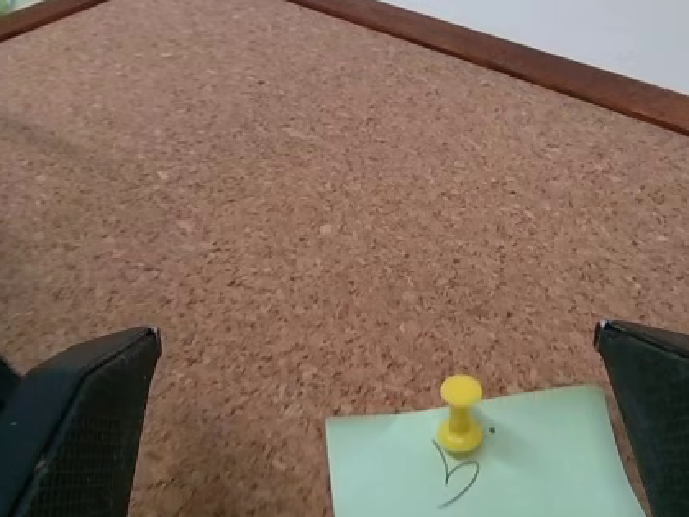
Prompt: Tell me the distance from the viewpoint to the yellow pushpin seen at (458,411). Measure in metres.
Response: Roughly 0.107 m

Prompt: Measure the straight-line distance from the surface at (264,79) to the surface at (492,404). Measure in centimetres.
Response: Roughly 14.3 cm

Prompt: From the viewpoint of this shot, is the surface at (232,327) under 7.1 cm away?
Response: No

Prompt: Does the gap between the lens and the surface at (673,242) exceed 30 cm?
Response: No

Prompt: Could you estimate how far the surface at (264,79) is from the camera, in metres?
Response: Roughly 0.219 m

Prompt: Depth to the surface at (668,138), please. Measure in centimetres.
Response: Roughly 18.5 cm

